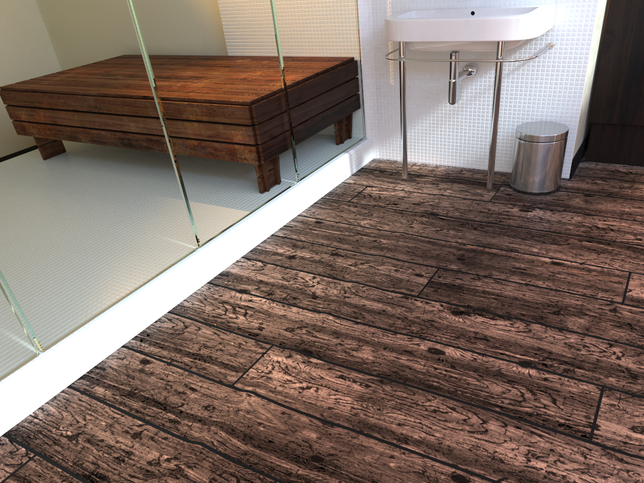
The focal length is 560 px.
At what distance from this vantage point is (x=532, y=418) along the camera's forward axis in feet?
4.59

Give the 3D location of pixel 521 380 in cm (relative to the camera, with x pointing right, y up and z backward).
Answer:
(54, -32, -151)

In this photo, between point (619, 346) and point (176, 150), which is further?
point (176, 150)

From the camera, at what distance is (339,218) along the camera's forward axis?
97.7 inches

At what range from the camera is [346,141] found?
286 cm

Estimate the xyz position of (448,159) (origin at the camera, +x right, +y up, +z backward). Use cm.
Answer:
(66, 54, -290)

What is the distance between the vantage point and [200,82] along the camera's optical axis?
189 cm

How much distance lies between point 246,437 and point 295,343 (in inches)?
15.0

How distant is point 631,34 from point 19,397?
2.72m

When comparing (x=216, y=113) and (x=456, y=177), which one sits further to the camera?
(x=456, y=177)

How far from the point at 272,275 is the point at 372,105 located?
1309 mm

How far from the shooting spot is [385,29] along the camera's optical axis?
2404 millimetres

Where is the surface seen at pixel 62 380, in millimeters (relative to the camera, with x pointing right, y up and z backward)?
(-762, -342, -1637)

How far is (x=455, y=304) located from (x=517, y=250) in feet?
1.43

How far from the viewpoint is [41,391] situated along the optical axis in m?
1.59

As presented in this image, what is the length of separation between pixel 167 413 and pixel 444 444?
0.74 metres

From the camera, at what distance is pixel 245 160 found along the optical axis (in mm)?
2183

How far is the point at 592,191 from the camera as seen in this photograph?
2491 mm

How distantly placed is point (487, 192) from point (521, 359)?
3.87 feet

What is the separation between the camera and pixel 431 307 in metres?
1.84

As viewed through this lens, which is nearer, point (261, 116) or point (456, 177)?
point (261, 116)

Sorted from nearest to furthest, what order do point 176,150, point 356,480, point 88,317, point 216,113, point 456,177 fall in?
point 356,480 < point 88,317 < point 176,150 < point 216,113 < point 456,177

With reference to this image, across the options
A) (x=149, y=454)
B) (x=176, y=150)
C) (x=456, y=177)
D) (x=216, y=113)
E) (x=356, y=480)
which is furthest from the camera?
(x=456, y=177)
